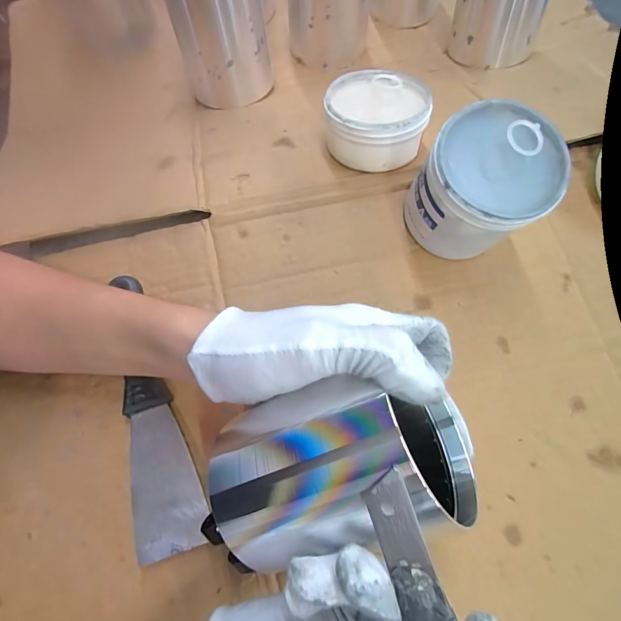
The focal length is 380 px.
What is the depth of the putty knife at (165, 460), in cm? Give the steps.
Opposite edges: (154, 377), (171, 557)
True span across the line of sight ≈ 12.5 cm
Span in the image = sqrt((171 - 154)^2 + (557 - 377)^2) = 181 px
Distance from the camera = focal length * true span / span in the image = 380 * 12.5 / 181 = 26.2 cm
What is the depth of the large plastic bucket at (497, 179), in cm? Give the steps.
Opposite edges: (406, 227), (560, 135)
True span across the line of sight ≈ 13.1 cm
Span in the image = sqrt((560 - 406)^2 + (227 - 135)^2) = 179 px
Distance from the camera = focal length * true span / span in the image = 380 * 13.1 / 179 = 27.8 cm
